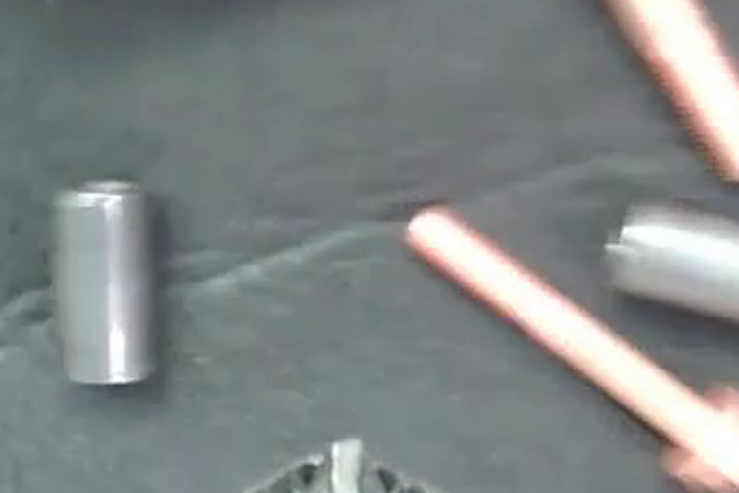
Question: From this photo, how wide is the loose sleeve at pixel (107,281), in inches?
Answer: 0.7 inches

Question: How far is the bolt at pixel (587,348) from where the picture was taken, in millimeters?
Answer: 170 millimeters

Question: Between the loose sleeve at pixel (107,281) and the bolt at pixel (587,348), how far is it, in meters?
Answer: 0.083 meters

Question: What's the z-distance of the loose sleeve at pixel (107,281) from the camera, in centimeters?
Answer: 16.9 centimeters

